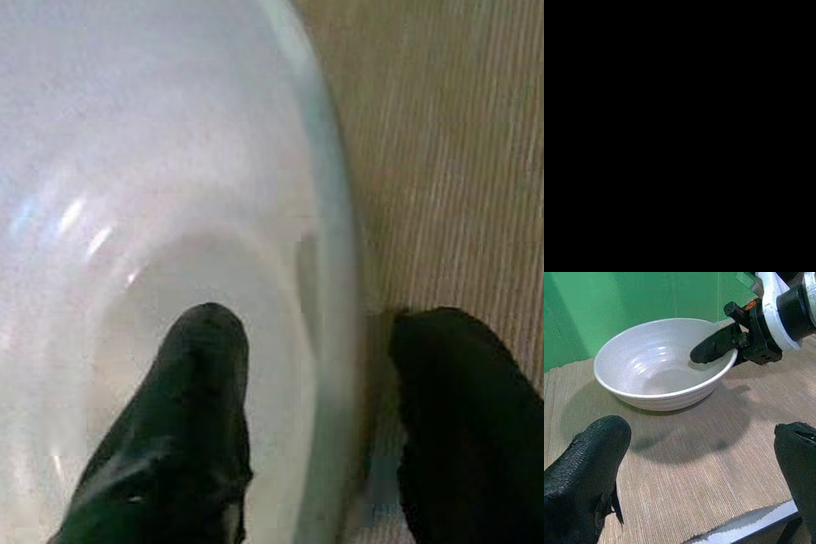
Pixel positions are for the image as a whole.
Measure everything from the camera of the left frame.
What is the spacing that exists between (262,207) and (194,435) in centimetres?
7.4

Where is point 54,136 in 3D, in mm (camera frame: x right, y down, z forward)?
(-58, -36, 162)

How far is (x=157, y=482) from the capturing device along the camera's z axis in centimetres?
6.2

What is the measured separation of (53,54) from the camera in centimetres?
15.0

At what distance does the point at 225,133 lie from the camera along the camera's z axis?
0.137 m

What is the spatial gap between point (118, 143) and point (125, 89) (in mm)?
14

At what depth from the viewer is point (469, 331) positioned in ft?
0.265

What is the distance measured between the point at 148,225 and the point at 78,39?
0.156 ft

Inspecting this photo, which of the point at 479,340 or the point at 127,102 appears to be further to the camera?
the point at 127,102

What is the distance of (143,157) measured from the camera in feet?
0.507

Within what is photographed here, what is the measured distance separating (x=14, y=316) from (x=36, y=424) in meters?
0.032

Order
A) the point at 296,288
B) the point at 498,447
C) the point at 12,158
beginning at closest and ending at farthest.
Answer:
the point at 498,447
the point at 296,288
the point at 12,158

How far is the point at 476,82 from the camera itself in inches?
4.75

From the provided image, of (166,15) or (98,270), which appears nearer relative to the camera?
(166,15)

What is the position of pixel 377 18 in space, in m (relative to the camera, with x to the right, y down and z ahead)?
(0.024, -0.059, 0.140)

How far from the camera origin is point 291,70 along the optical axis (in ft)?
0.275

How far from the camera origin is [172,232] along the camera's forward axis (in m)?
0.153
